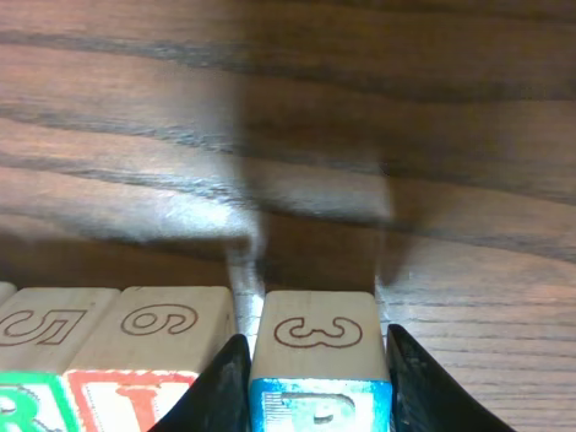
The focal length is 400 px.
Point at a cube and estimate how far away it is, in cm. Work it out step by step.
Position in the image: (320, 390)
Opposite edges: (253, 366), (386, 366)
Span in the image = 386 − 253 = 133 px
True span ≈ 2.8 cm
Depth = focal length × true span ÷ span in the image = 400 × 2.8 ÷ 133 = 8.4 cm
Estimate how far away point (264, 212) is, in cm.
9.9
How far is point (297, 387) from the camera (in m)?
0.08
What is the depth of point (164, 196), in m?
0.10
